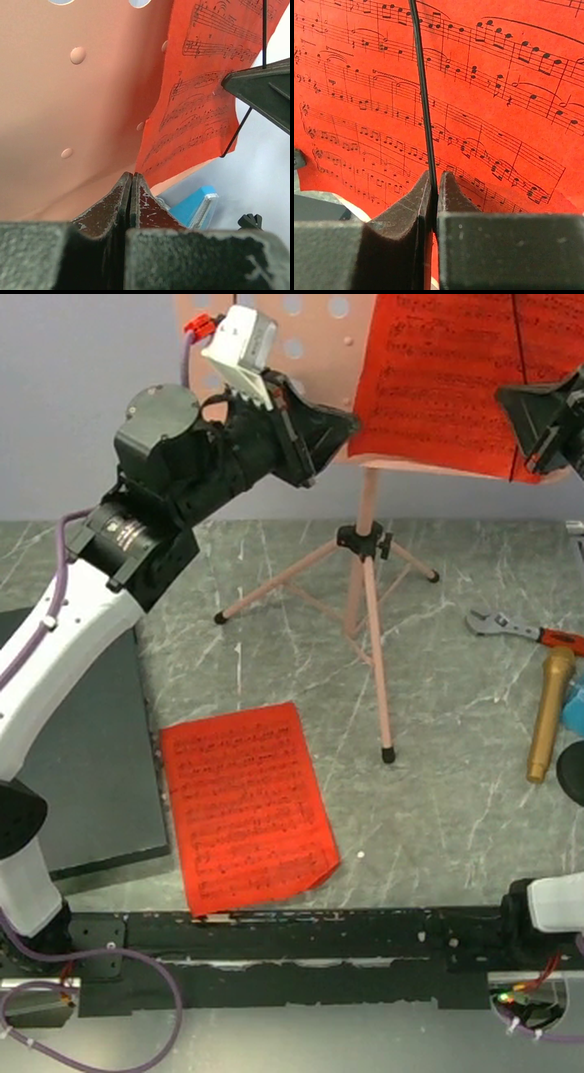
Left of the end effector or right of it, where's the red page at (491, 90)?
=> right
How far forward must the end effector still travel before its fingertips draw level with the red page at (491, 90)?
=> 9 mm
